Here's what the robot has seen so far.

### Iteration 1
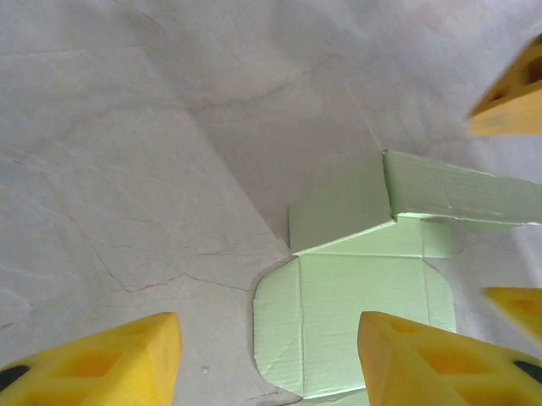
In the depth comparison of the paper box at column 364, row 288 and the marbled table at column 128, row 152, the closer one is the marbled table.
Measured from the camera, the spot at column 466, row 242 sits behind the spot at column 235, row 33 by 0.081 m.

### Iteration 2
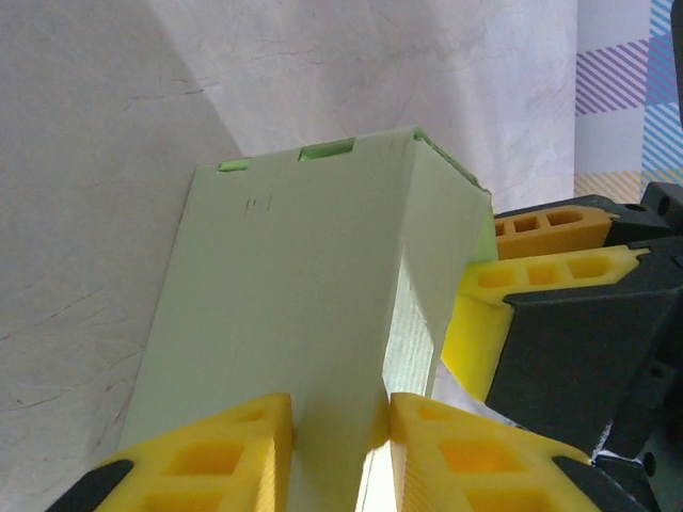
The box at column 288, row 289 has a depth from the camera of 0.106 m.
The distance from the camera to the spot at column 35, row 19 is 0.119 m.

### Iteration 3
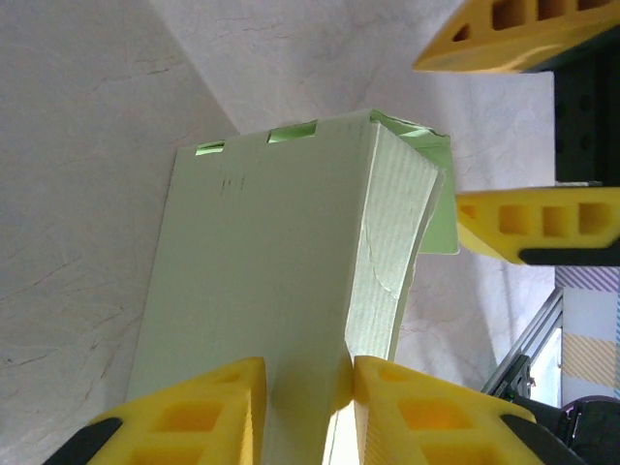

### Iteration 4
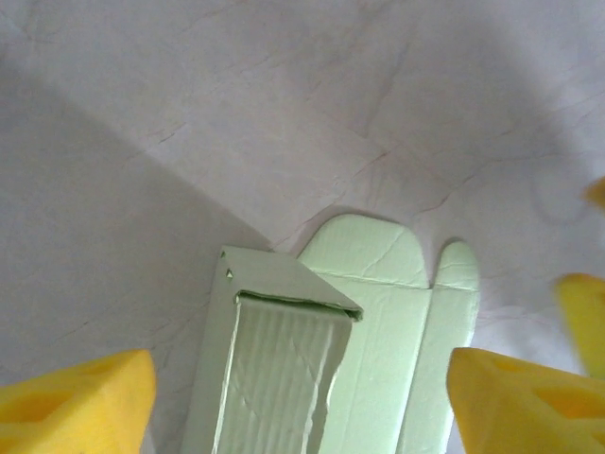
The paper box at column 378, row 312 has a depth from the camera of 0.238 m.
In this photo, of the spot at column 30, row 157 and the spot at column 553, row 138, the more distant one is the spot at column 553, row 138.
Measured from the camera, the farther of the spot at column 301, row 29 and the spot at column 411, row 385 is the spot at column 411, row 385.
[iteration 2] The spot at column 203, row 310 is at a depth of 0.129 m.
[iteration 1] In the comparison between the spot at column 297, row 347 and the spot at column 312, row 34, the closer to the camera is the spot at column 297, row 347.
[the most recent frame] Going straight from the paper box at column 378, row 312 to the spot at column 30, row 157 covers 0.208 m.
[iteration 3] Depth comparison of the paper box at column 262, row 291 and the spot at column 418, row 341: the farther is the spot at column 418, row 341.
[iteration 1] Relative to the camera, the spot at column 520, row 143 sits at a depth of 0.461 m.
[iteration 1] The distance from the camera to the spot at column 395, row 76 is 0.363 m.
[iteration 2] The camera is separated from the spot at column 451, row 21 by 0.301 m.
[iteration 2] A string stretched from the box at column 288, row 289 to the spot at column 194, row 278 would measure 0.046 m.
